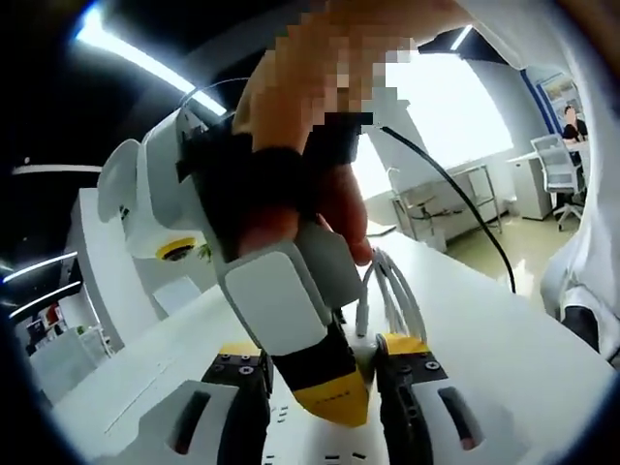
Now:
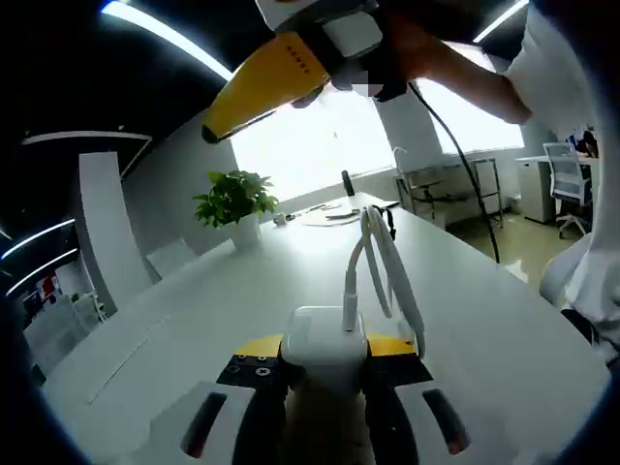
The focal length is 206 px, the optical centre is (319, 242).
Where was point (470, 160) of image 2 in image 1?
[462, 171]
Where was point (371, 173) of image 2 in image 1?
[367, 198]
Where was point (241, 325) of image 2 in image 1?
hidden
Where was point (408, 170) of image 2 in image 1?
[403, 189]
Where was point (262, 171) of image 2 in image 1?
hidden
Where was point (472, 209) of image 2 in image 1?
[469, 220]
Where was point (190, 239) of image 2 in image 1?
[195, 277]
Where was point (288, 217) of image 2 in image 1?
hidden
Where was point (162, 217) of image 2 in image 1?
hidden
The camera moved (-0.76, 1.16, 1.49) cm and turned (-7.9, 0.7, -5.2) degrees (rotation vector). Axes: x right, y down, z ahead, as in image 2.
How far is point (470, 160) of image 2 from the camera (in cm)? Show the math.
Same point in image 1: (462, 171)
Lens distortion: too large to triangulate
Estimated depth ≈ 177.6 cm
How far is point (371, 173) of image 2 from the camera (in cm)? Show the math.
Same point in image 1: (367, 198)
Lens distortion: small
With the camera's turn undone = (367, 198) rotated by (7.9, -0.7, 5.2) degrees = (371, 172)
Shift in y = 172 - 173 = -1 px, too small to triangulate
Estimated depth ≈ 216.8 cm
